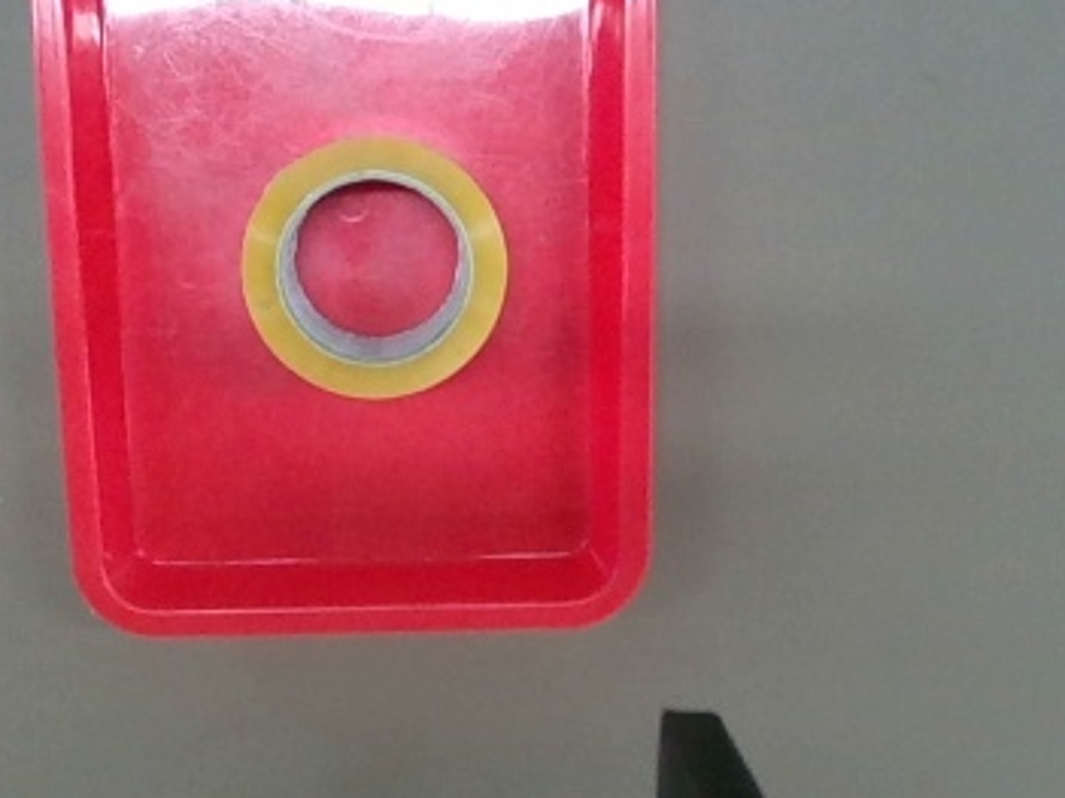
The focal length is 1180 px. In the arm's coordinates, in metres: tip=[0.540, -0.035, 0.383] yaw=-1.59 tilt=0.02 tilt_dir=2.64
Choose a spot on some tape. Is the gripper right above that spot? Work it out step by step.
Tape: at (374, 268)
Going straight down, the gripper lands at: (379, 328)
Offset right in the image: about -0.002 m
Offset up in the image: about 0.028 m
Image right, in the arm's axes = (cos(yaw), sin(yaw)) = (cos(-1.59), sin(-1.59)) = (-0.019, -1.000)
Image up, in the arm's axes = (-sin(yaw), cos(yaw)) = (1.000, -0.019)
Move = offset right * image right + offset up * image up = -0.002 * (-0.019, -1.000) + 0.028 * (1.000, -0.019) = (0.028, 0.001) m
Goal = tip + move = (0.540, -0.035) + (0.028, 0.001) = (0.568, -0.034) m
Distance to move = sqrt(0.028^2 + 0.001^2) = 0.028 m
Lined up (within 0.02 m)? 0.028 >= 0.02, so no
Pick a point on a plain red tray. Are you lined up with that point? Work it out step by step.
Plain red tray: at (89, 277)
Going straight down, the gripper lands at: (379, 328)
Offset right in the image: about -0.128 m
Offset up in the image: about 0.028 m
Image right, in the arm's axes = (cos(yaw), sin(yaw)) = (cos(-1.59), sin(-1.59)) = (-0.019, -1.000)
Image up, in the arm's axes = (-sin(yaw), cos(yaw)) = (1.000, -0.019)
Move = offset right * image right + offset up * image up = -0.128 * (-0.019, -1.000) + 0.028 * (1.000, -0.019) = (0.030, 0.127) m
Goal = tip + move = (0.540, -0.035) + (0.030, 0.127) = (0.570, 0.092) m
Distance to move = sqrt(0.030^2 + 0.127^2) = 0.130 m
Lined up (within 0.02 m)? 0.130 >= 0.02, so no
